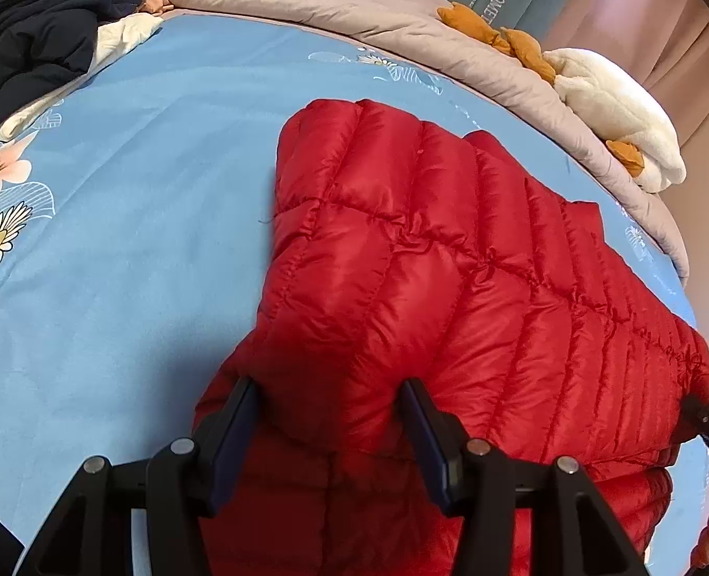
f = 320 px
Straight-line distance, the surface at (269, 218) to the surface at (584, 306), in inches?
7.2 inches

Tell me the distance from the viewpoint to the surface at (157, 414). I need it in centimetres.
10.8 centimetres

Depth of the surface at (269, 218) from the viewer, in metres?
0.175 metres

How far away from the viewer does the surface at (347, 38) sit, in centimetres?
40.0 centimetres

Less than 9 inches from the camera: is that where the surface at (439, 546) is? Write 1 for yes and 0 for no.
1

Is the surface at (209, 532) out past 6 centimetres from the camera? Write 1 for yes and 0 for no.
1

